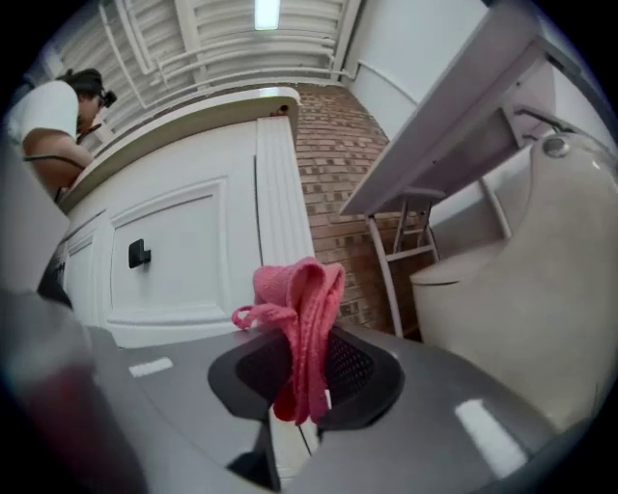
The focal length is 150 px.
the spot at (283, 325) camera distance ... 0.080 m
which farther the spot at (196, 153) vs the cloth at pixel (300, 308) ... the spot at (196, 153)
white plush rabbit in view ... nope
cabinet position in the image ... (183, 250)
